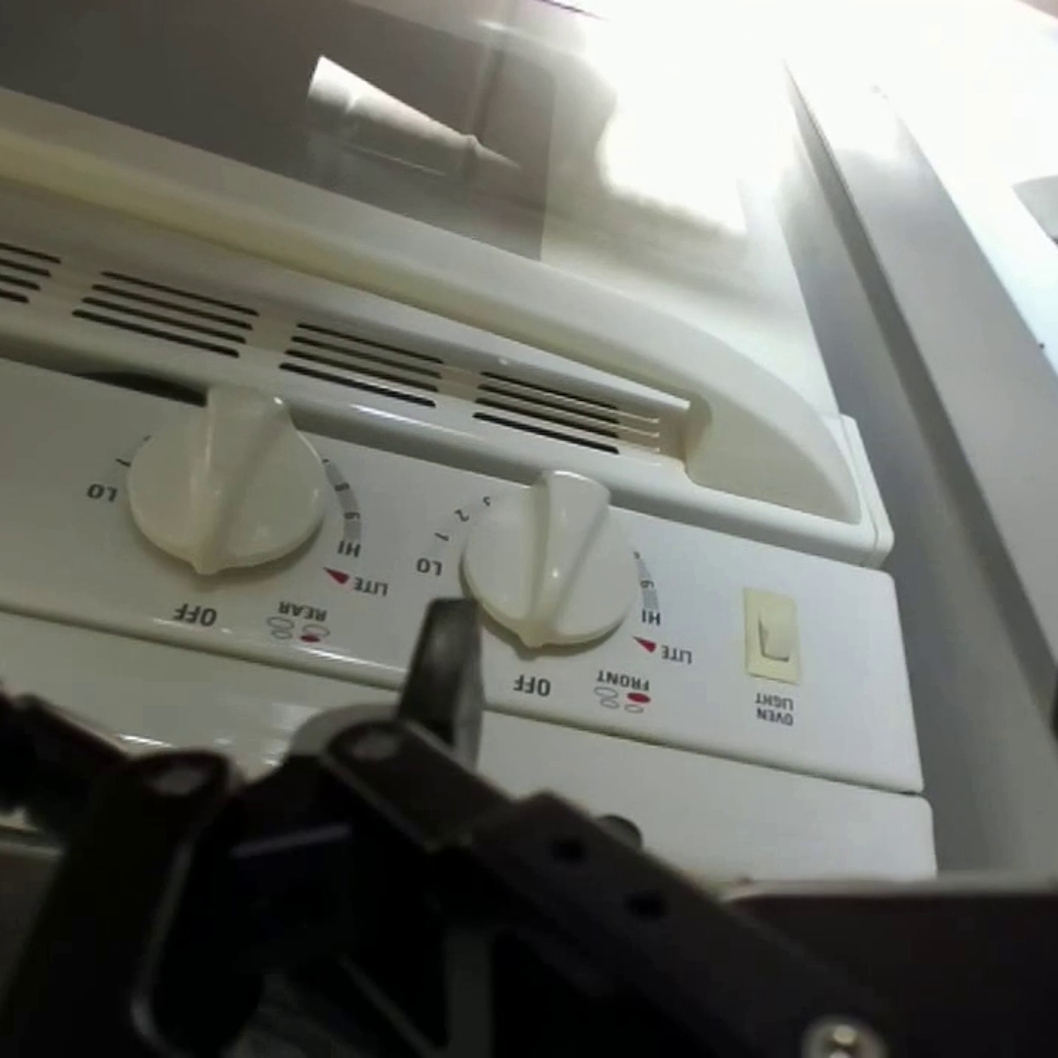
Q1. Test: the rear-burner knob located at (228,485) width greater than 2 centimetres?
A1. Yep.

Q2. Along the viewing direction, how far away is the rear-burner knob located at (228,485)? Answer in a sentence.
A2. Its depth is about 27.7 centimetres.

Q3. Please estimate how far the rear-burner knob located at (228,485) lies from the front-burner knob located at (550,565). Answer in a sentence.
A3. It comes to 8.7 centimetres.

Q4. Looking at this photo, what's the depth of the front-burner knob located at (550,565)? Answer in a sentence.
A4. That's 29.4 centimetres.

